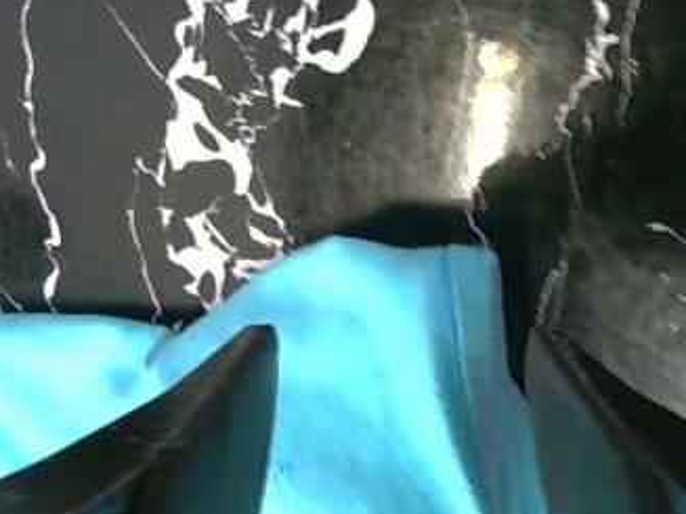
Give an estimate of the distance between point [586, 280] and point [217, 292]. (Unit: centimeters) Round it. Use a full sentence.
The real-world distance between point [586, 280] and point [217, 292] is approximately 10 cm.
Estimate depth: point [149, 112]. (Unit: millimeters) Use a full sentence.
Looking through the camera, point [149, 112] is about 220 mm away.
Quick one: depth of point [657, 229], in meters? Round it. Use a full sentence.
Point [657, 229] appears at a camera distance of 0.16 m.
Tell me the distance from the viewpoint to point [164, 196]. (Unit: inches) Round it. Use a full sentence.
In camera coordinates, point [164, 196] has a depth of 9 in.
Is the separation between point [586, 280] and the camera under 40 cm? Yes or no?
yes
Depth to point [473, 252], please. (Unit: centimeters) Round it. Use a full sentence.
Measured from the camera, point [473, 252] is 17 cm away.
